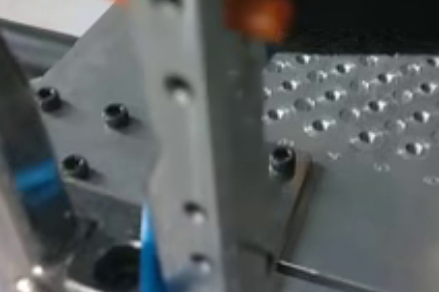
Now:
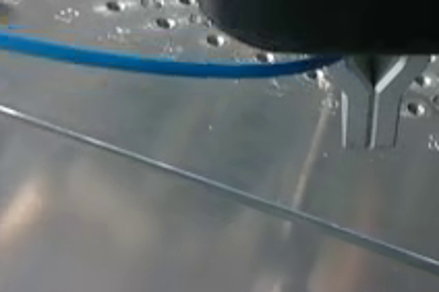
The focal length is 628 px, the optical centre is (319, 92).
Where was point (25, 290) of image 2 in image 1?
out of view
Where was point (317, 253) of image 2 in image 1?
out of view
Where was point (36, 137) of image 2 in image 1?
out of view
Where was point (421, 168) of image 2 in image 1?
out of view
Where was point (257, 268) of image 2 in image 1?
out of view
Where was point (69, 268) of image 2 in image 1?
out of view
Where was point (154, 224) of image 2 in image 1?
out of view
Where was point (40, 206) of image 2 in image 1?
out of view
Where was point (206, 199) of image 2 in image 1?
out of view
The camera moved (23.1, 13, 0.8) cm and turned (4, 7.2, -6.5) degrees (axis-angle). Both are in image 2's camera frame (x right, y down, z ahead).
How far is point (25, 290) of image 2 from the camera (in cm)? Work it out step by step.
Same point in image 1: out of view, so can't triangulate
Depth by eye ~ 14.4 cm
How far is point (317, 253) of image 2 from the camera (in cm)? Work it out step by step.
Same point in image 1: out of view, so can't triangulate
Depth by eye ~ 17.1 cm
